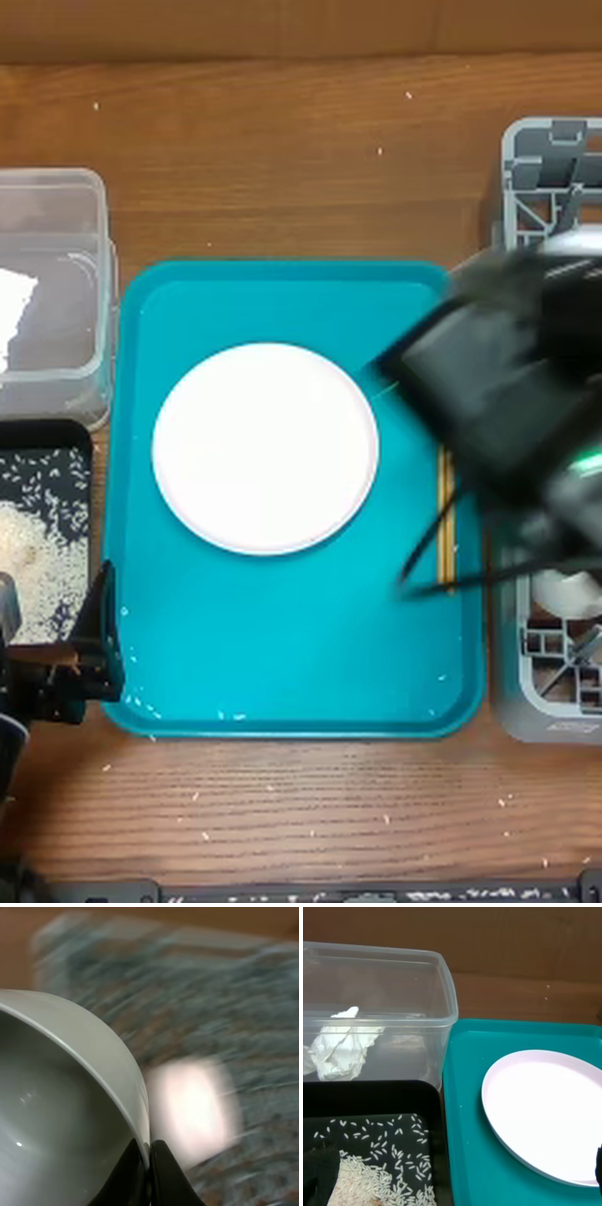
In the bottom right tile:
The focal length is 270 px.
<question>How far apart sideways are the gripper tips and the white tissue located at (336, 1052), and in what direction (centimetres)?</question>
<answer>Left 12.5 centimetres</answer>
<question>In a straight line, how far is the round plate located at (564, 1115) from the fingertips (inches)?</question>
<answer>~9.7 inches</answer>
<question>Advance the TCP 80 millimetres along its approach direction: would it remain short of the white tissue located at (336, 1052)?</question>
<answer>Yes</answer>
